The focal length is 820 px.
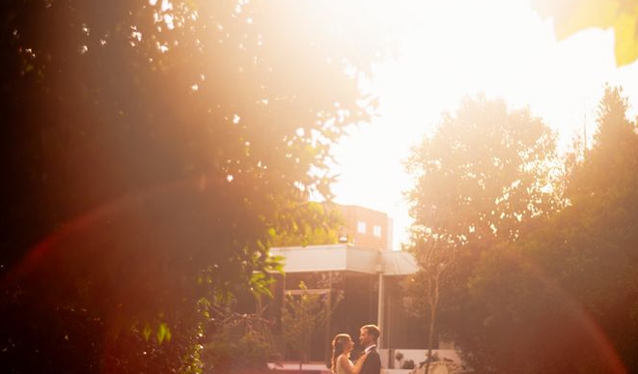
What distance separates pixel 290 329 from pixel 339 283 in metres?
5.83

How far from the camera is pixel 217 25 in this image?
24.0ft

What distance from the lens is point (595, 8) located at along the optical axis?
1.99 m

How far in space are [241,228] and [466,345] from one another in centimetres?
2717

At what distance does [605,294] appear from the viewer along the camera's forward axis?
26.2m

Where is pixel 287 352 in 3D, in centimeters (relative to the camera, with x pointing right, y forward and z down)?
(-161, 4194, 842)

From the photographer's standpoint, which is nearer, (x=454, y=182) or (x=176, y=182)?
(x=176, y=182)

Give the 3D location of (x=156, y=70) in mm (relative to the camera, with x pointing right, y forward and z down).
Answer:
(-1308, 6628, -944)

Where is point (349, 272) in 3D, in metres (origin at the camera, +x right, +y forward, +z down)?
(1.52, 40.21, 4.17)

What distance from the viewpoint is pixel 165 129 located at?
6.26 meters

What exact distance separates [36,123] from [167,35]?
175cm

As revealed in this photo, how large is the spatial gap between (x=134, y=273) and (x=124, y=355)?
3478 mm

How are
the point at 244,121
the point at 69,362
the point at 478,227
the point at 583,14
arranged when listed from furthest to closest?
1. the point at 478,227
2. the point at 69,362
3. the point at 244,121
4. the point at 583,14

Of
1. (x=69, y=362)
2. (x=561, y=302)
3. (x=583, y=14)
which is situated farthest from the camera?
(x=561, y=302)

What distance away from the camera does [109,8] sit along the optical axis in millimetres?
6372

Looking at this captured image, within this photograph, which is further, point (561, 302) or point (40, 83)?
point (561, 302)

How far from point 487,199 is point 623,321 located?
1003 centimetres

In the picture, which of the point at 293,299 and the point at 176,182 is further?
the point at 293,299

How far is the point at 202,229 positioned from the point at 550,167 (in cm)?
3246

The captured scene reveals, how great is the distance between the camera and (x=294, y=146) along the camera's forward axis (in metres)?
7.80

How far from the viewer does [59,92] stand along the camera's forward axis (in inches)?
231

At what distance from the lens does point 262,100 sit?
23.9ft

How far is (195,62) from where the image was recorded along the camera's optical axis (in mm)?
6955
